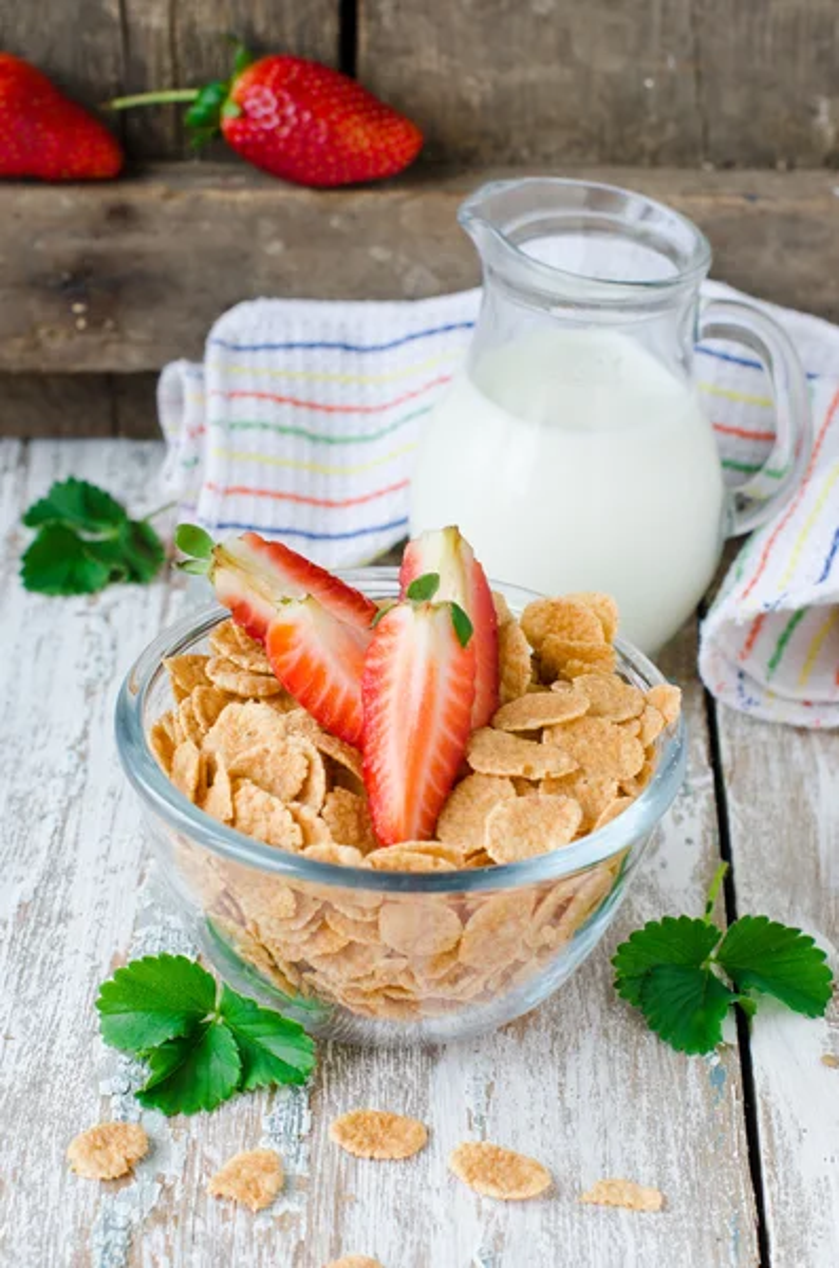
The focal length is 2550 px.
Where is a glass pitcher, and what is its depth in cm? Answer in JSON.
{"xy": [597, 406], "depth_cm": 66.4}
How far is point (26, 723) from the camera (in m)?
0.672
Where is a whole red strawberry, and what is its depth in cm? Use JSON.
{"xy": [299, 121], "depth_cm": 72.7}
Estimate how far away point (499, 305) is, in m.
0.672
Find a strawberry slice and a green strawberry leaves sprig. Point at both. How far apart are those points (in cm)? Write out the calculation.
Strawberry slice: at (415, 713), depth ≈ 54.6 cm
Green strawberry leaves sprig: at (197, 1036), depth ≈ 55.9 cm
Offset across the image ≈ 8.6 cm
Depth offset = 55.9 - 54.6 = 1.3 cm
Straight-line distance = √(offset across the image² + depth offset²) = √(8.6² + 1.3²) = 8.7 cm
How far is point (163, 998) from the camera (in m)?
0.565
